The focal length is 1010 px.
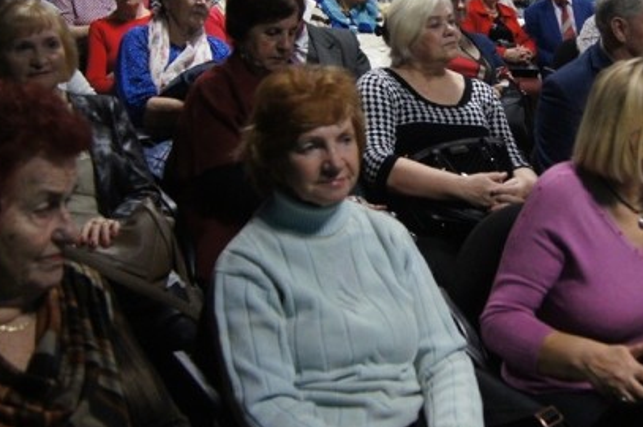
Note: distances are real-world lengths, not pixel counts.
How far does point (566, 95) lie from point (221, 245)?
119 cm

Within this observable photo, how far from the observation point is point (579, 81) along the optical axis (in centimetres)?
311

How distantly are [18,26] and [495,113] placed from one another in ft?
4.57

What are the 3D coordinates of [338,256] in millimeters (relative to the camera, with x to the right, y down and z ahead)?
(35, 81, 1936)

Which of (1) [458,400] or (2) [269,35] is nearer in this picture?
(1) [458,400]

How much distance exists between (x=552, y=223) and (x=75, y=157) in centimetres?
97

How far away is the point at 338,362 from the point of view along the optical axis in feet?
6.15

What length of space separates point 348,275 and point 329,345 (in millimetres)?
144

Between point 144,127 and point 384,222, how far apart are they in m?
1.83

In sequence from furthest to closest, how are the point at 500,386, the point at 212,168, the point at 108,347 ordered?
the point at 212,168 → the point at 500,386 → the point at 108,347

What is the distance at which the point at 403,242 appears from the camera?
2027 millimetres

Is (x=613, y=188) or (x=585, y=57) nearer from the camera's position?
(x=613, y=188)

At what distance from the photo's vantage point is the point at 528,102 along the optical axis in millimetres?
4540

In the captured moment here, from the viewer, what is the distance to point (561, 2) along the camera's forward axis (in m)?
5.89

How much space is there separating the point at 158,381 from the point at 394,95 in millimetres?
1439

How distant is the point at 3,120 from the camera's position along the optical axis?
1570 millimetres

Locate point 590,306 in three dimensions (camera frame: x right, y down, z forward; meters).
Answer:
(0.55, 0.19, 2.07)

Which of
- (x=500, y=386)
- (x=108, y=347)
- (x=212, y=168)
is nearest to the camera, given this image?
(x=108, y=347)

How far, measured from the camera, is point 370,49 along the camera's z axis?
195 inches

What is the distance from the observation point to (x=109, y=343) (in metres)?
1.71

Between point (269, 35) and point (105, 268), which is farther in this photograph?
point (269, 35)

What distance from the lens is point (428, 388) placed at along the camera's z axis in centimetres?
196

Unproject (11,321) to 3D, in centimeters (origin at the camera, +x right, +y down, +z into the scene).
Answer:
(-47, 16, 163)
